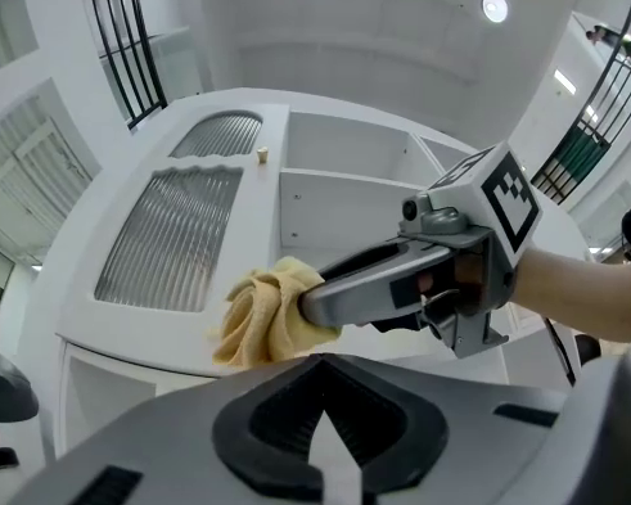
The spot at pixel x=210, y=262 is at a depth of 21.1 centimeters.
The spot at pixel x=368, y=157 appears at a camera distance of 61.0 centimeters.
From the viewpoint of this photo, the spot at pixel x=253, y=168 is 30.2 centimeters away.
